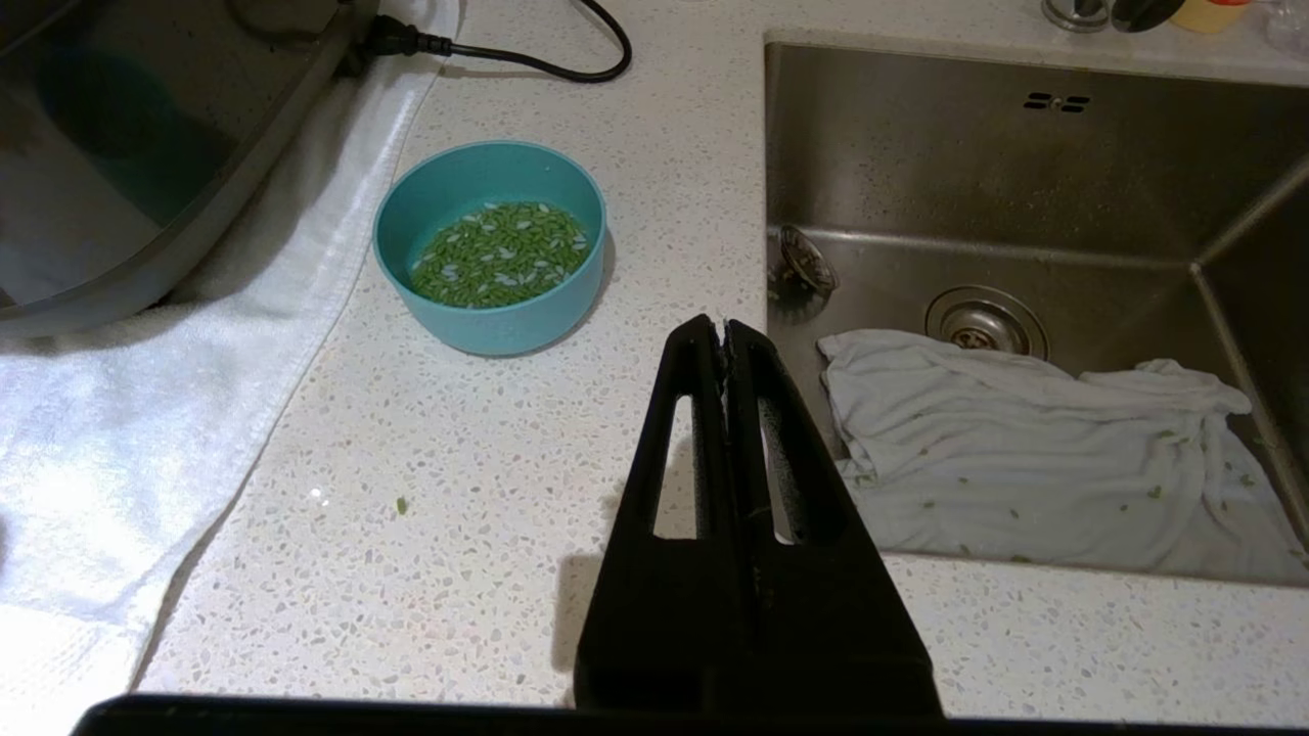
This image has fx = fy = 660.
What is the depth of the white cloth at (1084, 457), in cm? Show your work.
Real size ≈ 36.6 cm
Opposite edges: (840, 435), (1264, 474)
Size in pixels = √((1264 − 840)² + (474 − 435)²) = 426 px
Depth = focal length × real size / size in pixels = 660 × 36.6 / 426 = 56.7 cm
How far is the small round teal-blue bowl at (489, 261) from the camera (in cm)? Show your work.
Real size ≈ 11.4 cm
Opposite edges: (489, 141), (489, 355)
Size in pixels = 355 − 141 = 214 px
Depth = focal length × real size / size in pixels = 660 × 11.4 / 214 = 35.2 cm
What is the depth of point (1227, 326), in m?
0.62
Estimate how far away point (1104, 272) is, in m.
0.65
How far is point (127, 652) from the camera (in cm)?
27.1
